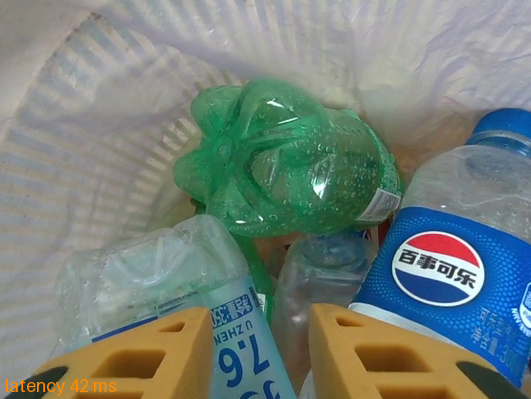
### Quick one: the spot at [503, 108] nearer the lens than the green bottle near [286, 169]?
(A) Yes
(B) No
(B) No

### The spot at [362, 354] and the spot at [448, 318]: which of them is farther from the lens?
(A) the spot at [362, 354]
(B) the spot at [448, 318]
(B) the spot at [448, 318]

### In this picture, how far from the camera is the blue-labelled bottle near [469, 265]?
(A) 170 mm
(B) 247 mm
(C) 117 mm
(C) 117 mm

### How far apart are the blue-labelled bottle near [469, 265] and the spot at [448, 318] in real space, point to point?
18 mm

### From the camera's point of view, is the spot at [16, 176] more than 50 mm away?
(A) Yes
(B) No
(A) Yes

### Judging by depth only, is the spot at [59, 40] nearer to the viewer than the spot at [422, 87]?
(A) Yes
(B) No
(A) Yes

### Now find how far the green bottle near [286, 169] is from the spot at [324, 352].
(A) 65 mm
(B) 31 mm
(A) 65 mm

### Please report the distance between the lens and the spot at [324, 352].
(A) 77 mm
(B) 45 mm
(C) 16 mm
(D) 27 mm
(A) 77 mm

